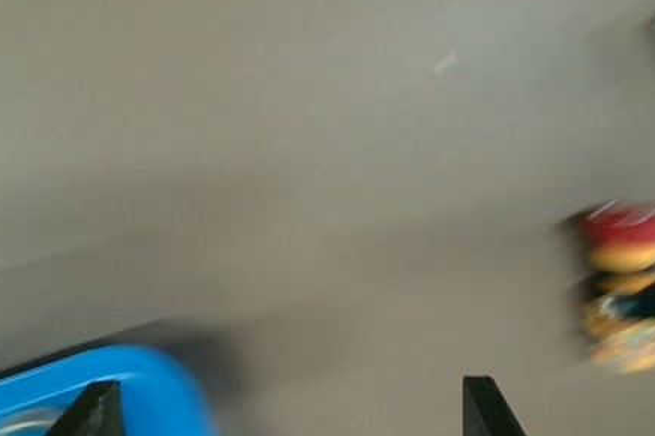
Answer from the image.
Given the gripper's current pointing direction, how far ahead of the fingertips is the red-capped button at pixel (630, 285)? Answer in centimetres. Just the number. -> 11.7
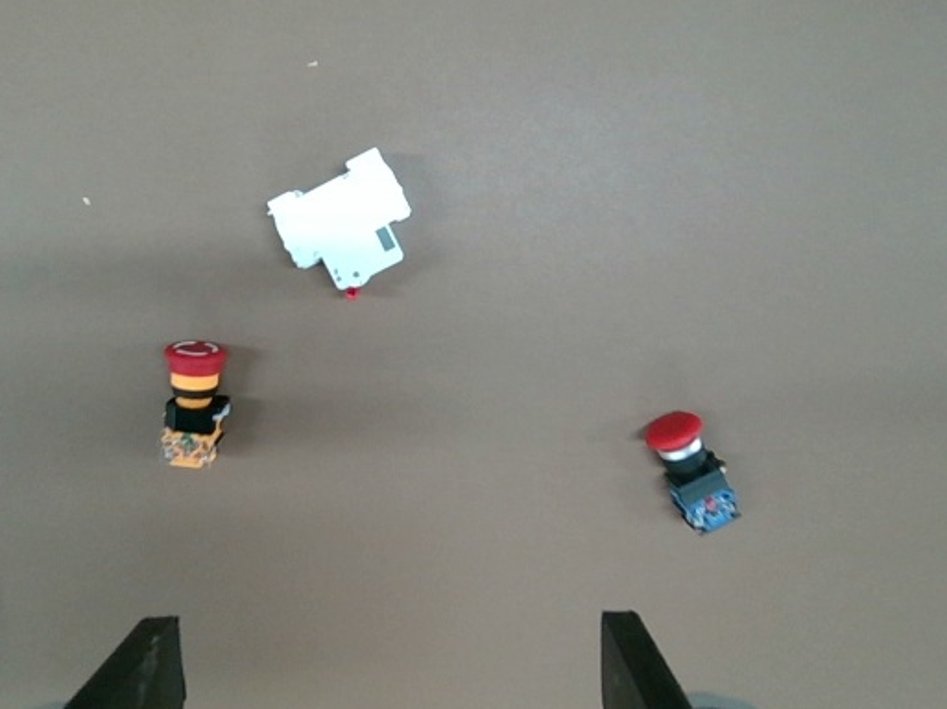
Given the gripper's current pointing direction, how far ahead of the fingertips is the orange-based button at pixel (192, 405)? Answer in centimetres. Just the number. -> 29.1
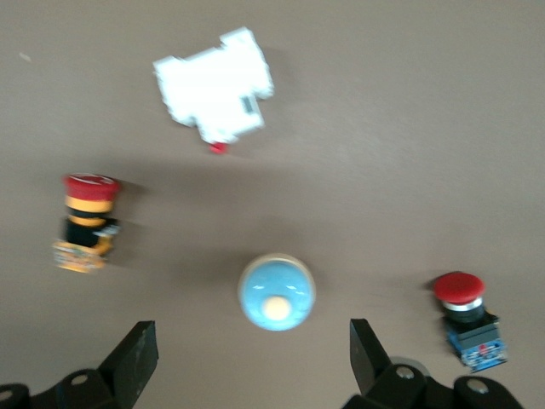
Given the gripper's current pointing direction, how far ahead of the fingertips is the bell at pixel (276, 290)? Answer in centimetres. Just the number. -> 10.2
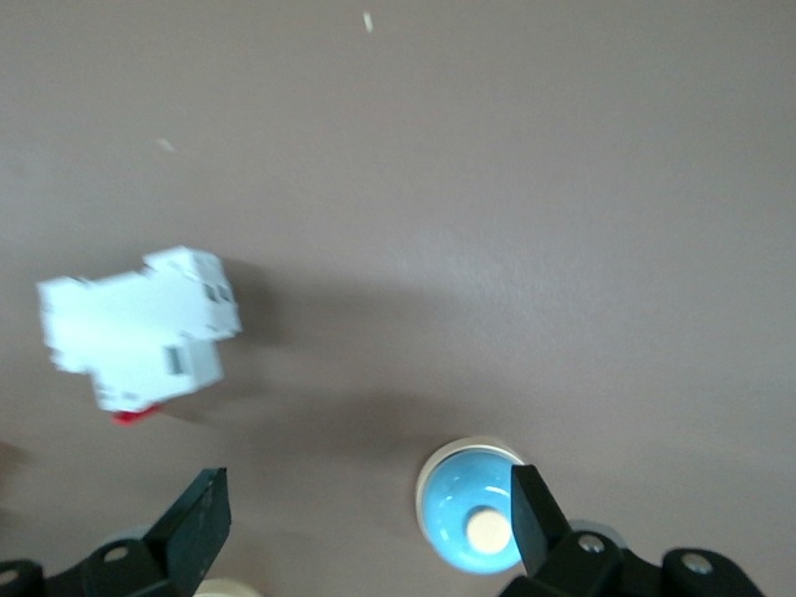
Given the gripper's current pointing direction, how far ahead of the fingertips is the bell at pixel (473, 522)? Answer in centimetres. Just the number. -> 5.2
